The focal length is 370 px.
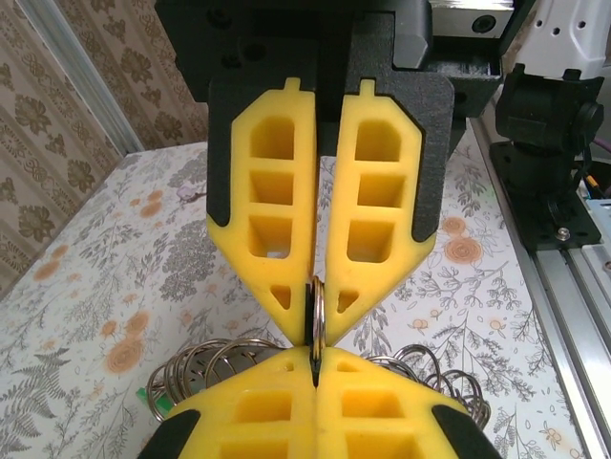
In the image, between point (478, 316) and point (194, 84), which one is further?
point (478, 316)

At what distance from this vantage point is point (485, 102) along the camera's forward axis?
12.1 cm

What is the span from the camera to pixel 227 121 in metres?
0.091

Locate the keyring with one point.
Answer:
[317,308]

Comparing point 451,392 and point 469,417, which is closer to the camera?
point 469,417

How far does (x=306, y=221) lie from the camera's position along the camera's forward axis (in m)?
0.090

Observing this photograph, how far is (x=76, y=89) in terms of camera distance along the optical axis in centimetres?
76.0

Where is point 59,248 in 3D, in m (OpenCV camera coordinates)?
(-0.416, 0.030, 0.616)

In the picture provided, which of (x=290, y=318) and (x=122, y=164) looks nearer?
(x=290, y=318)

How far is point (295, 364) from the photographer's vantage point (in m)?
0.082

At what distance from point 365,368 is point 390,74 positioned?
0.067 meters

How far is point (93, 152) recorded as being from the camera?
789 millimetres

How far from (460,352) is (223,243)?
0.307 m

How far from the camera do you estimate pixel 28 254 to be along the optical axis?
63.7cm

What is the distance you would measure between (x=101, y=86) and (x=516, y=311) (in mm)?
855

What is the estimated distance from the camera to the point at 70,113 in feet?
2.434

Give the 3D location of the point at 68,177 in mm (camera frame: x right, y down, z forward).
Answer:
(-473, -104, 725)

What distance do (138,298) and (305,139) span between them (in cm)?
46.5
